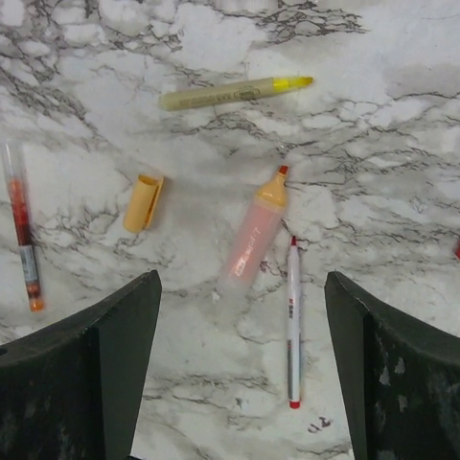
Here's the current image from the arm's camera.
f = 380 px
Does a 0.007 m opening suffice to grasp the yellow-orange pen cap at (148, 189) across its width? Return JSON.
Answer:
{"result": false}
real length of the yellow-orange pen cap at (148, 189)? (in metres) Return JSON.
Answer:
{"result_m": 0.042}
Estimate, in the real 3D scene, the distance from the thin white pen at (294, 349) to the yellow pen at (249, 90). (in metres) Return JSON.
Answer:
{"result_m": 0.187}
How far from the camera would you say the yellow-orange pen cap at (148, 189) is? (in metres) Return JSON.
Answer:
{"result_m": 0.264}
